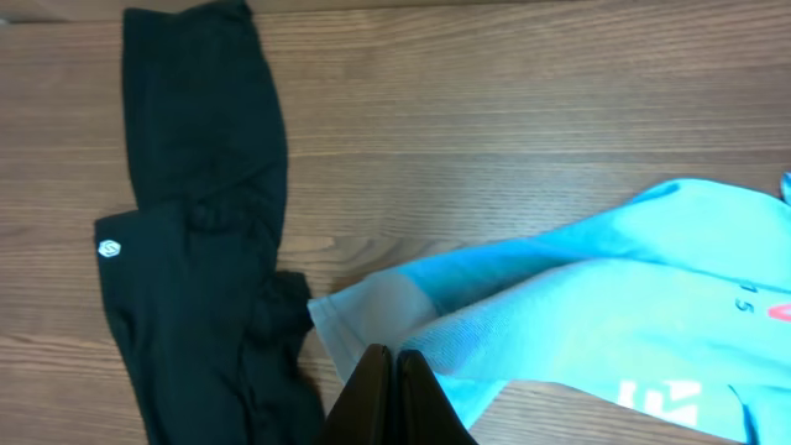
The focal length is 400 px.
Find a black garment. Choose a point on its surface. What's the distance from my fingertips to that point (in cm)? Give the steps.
Where the fingertips would meet: at (393, 365), depth ≈ 9.5 cm
Black garment: at (210, 320), depth ≈ 39.2 cm
Forward = object depth − fingertip depth = 39.2 − 9.5 = 29.7 cm
Right of the fingertips ≈ -18.2 cm
Down from the fingertips ≈ 6.2 cm
Straight-line distance = √(forward² + right² + down²) = √(29.7² + (-18.2)² + 6.2²) = 35.4 cm
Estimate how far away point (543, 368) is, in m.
0.361
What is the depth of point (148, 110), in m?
0.438
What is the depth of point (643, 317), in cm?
35.5
